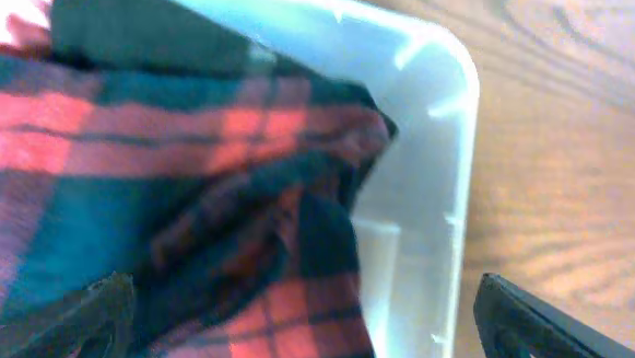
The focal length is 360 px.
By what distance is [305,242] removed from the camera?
0.14m

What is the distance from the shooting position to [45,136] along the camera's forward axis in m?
0.13

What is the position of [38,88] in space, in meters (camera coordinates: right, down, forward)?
(-0.106, -0.034, 0.129)

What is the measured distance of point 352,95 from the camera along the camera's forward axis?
18.9 centimetres

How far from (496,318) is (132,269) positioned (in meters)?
0.12

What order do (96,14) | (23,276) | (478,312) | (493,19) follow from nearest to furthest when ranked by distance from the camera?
(478,312)
(23,276)
(96,14)
(493,19)

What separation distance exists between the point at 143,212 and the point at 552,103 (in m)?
0.38

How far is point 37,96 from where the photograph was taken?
0.420ft

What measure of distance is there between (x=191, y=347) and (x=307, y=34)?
0.488 ft

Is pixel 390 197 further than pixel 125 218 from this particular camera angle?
Yes

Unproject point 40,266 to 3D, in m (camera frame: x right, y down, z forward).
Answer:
(-0.099, 0.031, 0.123)

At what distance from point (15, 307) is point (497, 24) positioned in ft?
1.36

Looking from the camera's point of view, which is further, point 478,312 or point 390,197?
point 390,197

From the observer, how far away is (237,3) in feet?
0.53

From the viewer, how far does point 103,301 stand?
83 mm

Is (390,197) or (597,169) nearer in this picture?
(390,197)

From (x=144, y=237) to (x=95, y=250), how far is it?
17 mm

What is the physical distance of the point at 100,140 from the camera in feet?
0.43

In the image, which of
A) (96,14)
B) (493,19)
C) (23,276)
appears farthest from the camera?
(493,19)

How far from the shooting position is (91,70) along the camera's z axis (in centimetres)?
14.3

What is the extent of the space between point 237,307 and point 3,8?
151 mm

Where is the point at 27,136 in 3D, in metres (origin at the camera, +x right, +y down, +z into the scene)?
(-0.106, -0.016, 0.125)

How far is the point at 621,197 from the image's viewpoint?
1.196ft
